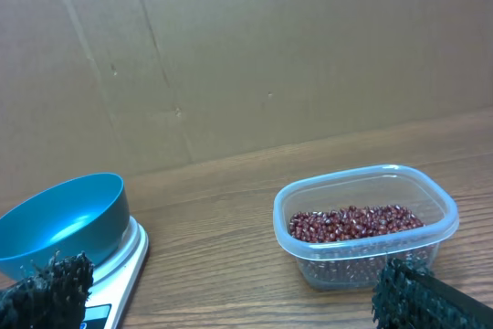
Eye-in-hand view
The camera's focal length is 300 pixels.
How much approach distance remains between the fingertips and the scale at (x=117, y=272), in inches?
about 7.6 inches
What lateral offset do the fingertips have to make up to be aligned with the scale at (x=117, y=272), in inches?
5.7 inches left
